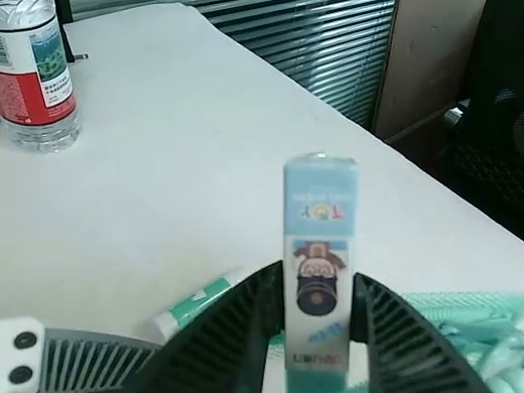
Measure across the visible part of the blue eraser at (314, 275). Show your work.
Physical size ~ 1.8 cm
Endpoints: (286, 275), (352, 276)
Size in the image = sqrt((352 - 286)**2 + (276 - 275)**2) = 66 px
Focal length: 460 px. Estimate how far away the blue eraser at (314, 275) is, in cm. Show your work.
Depth = focal length * physical size / size in the image = 460 * 1.8 / 66 = 12.5 cm
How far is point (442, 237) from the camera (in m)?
0.453
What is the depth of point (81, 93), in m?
0.511
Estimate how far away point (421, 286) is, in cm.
40.8
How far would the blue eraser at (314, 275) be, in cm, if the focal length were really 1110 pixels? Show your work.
Depth = focal length * physical size / size in the image = 1110 * 1.8 / 66 = 30.3 cm
